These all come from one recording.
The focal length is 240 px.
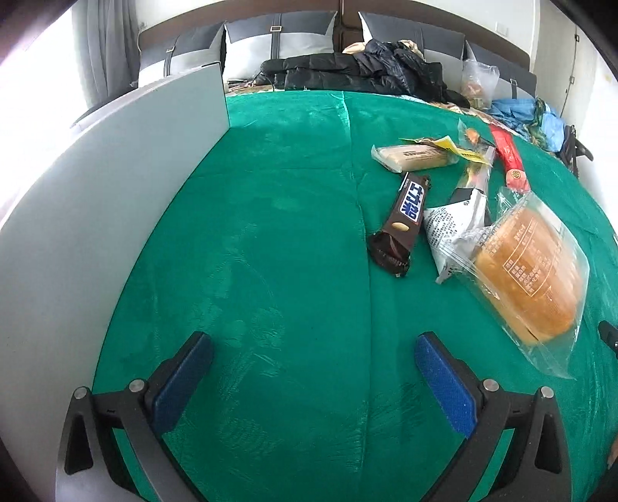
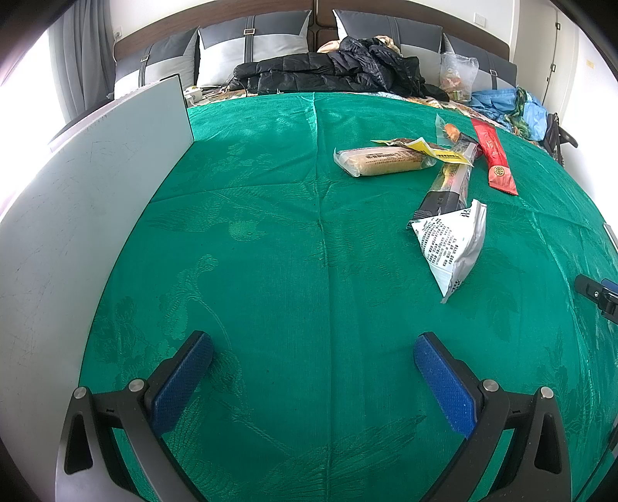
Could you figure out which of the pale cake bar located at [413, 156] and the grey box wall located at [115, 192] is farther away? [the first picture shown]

The pale cake bar

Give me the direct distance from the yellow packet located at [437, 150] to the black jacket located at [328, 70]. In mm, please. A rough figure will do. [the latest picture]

Around 803 mm

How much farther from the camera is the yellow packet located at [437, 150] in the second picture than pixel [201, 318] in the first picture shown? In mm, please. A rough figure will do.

58 mm

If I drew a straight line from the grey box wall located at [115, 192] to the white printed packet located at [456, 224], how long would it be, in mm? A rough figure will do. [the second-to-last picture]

Around 219 mm

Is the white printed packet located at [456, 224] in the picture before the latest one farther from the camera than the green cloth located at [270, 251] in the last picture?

No

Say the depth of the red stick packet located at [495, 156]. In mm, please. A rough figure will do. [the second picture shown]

Around 207 mm

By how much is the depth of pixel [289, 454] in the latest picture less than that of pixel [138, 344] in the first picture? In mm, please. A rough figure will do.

26 mm

